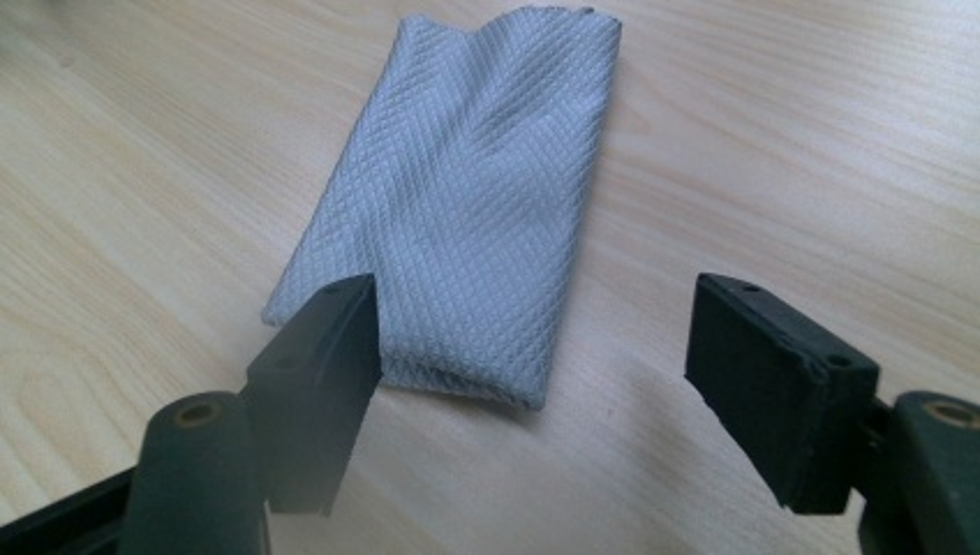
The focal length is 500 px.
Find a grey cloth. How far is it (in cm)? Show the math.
Location: (447, 213)
Opposite edges: (337, 165), (579, 216)
Size in pixels = sqrt((579 - 337)^2 + (216 - 165)^2) = 247 px
Real size ≈ 7.3 cm
Distance = focal length * real size / size in pixels = 500 * 7.3 / 247 = 14.8 cm
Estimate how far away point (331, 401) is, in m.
0.070
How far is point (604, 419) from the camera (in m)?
0.118
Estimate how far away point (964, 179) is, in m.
0.146
